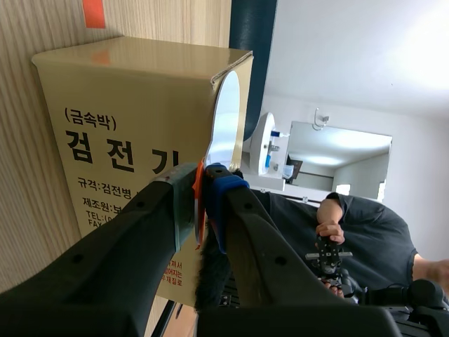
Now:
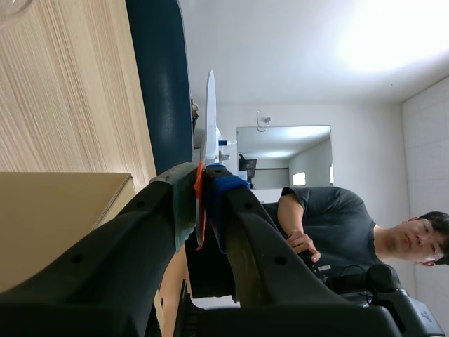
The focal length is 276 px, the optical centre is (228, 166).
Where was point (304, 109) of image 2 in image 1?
[366, 117]
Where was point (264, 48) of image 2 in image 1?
[339, 43]
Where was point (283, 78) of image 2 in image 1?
[352, 80]
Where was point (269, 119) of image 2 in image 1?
[327, 118]
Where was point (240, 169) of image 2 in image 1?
[285, 165]
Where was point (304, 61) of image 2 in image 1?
[380, 64]
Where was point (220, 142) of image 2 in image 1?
[272, 133]
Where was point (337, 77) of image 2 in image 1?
[411, 88]
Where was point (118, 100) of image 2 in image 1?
[211, 35]
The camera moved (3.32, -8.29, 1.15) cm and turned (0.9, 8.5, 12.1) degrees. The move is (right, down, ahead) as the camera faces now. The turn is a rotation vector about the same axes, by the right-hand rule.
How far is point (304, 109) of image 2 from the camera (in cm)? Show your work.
Match in image 1: (366, 117)
Lens distortion: small
With the camera's turn undone = (366, 117) rotated by (-0.9, -8.5, -12.1) degrees = (306, 102)
Shift in y = 102 − 109 = -7 px, too small to triangulate
Depth by eye ≈ 289.1 cm
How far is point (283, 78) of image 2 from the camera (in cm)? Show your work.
Match in image 1: (352, 80)
Lens distortion: small
With the camera's turn undone = (352, 80) rotated by (-0.9, -8.5, -12.1) degrees = (287, 70)
Shift in y = 70 − 78 = -8 px, too small to triangulate
Depth by eye ≈ 235.1 cm
